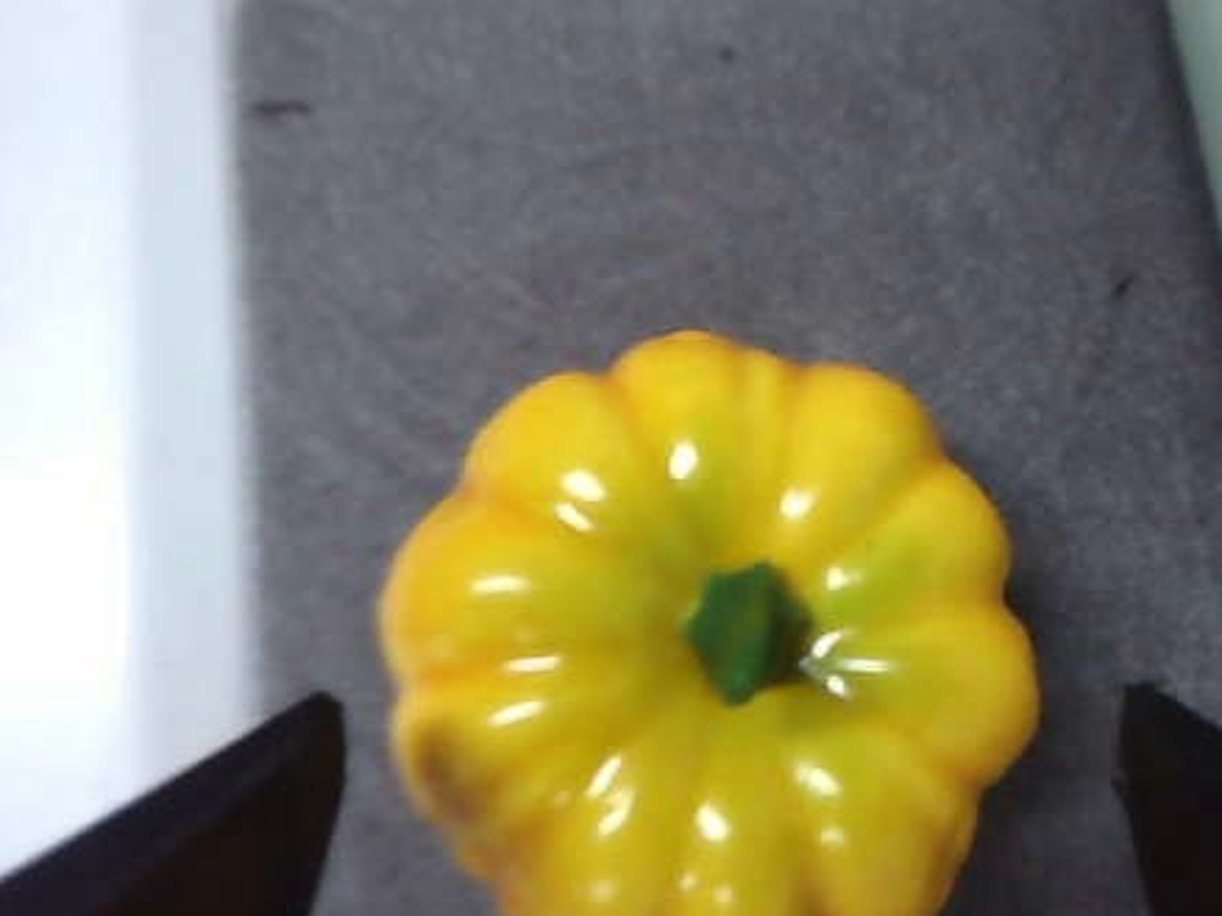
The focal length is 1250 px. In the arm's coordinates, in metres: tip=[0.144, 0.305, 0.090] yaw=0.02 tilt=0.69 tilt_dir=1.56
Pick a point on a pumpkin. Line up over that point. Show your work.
Pumpkin: at (711, 664)
Spot straight below the gripper: (734, 744)
Error right in the image ≈ -0.003 m
Error up in the image ≈ 0.008 m
Image right, in the arm's axes = (cos(yaw), sin(yaw)) = (cos(0.02), sin(0.02)) = (1.000, 0.020)
Image up, in the arm's axes = (-sin(yaw), cos(yaw)) = (-0.020, 1.000)
Move = error right × image right + error up × image up = -0.003 × (1.000, 0.020) + 0.008 × (-0.020, 1.000) = (-0.003, 0.008) m
New position = tip + move = (0.144, 0.305) + (-0.003, 0.008) = (0.141, 0.313) m
Distance to move = √((-0.003)² + 0.008²) = 0.009 m
Lined up to begin with (within 0.02 m)? 0.009 < 0.02, so yes
